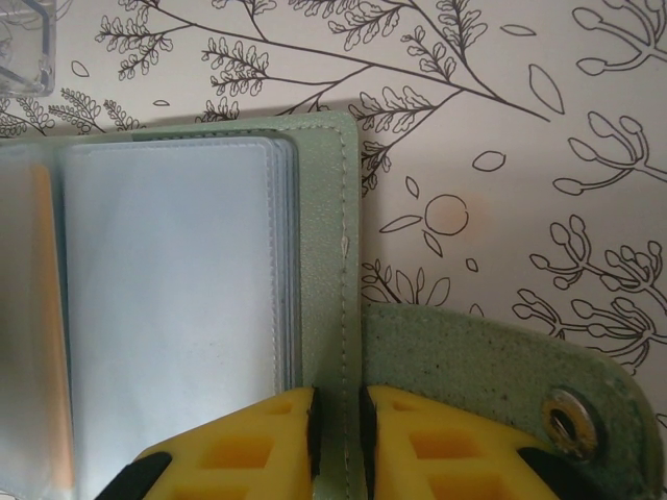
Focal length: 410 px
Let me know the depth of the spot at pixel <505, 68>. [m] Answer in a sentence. I'd estimate 0.082 meters.
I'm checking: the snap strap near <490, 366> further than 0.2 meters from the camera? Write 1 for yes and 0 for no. 0
